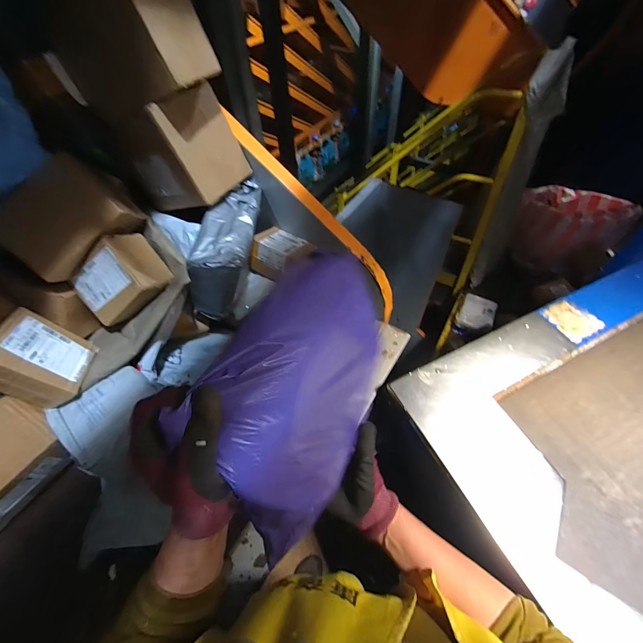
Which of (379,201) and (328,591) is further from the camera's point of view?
(379,201)

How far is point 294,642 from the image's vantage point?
0.759 feet

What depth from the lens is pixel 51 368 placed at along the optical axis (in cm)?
55.6

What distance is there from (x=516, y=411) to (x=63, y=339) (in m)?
0.883

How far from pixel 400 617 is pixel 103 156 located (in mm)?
855

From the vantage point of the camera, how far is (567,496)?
0.497m

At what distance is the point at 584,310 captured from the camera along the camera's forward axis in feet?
2.262

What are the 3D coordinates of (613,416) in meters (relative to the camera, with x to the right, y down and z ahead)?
(0.547, 0.177, 0.575)

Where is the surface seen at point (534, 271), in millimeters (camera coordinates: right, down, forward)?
(1209, -286, 1741)

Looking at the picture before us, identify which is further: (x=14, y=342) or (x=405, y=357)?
(x=405, y=357)

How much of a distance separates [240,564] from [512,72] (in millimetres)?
2319

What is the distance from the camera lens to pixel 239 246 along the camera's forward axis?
556 mm

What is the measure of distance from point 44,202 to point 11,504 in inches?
21.11

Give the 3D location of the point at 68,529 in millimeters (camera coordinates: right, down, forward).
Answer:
(-474, 389, 574)

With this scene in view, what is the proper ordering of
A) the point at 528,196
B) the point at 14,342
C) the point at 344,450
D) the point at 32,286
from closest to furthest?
the point at 344,450
the point at 14,342
the point at 32,286
the point at 528,196

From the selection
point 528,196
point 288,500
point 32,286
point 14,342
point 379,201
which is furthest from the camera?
point 528,196

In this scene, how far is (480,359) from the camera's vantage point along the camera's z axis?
23.85 inches

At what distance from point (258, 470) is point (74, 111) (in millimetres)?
680

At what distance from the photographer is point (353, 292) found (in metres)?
0.391

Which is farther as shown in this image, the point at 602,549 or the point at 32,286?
the point at 32,286

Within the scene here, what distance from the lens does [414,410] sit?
1.836ft

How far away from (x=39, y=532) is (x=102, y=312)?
1.445 feet

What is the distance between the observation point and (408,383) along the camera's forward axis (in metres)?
0.599
